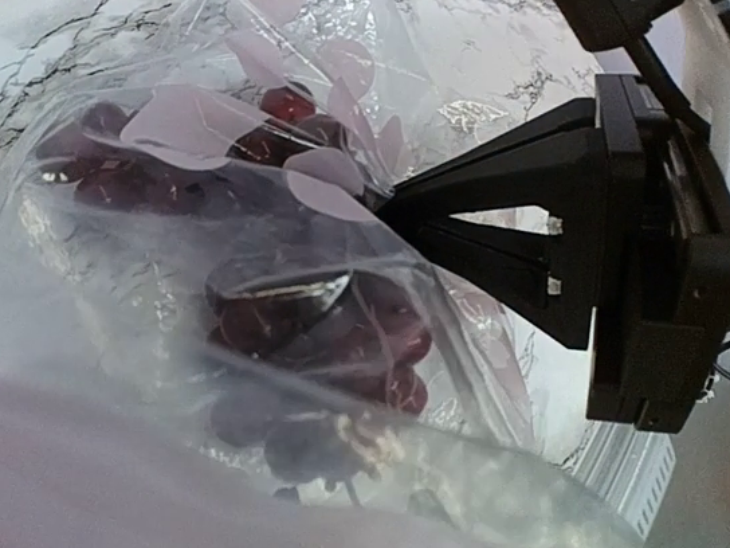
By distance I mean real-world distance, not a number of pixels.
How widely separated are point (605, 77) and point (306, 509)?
7.46 inches

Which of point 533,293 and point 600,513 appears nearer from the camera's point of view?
point 533,293

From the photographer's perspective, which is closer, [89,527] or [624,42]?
[624,42]

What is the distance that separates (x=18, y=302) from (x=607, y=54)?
58.9cm

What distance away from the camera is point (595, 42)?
0.08 m

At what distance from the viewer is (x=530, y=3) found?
1.318 feet

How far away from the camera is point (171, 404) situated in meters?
0.14

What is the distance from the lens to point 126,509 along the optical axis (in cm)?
12.5

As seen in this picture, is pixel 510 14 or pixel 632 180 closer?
pixel 632 180

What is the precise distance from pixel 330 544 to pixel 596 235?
0.15 metres

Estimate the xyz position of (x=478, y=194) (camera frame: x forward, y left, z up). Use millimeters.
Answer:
(122, -31, 22)

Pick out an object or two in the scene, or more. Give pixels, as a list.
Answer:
- grapes (316,324)

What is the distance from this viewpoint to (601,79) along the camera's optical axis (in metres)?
0.12

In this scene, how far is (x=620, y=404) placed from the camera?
102mm

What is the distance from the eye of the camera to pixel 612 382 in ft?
0.33

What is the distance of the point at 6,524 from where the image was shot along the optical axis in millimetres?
102

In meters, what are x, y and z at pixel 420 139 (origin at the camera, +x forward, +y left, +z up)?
(0.244, -0.031, 0.075)

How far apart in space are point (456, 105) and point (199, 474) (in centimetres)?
24.9
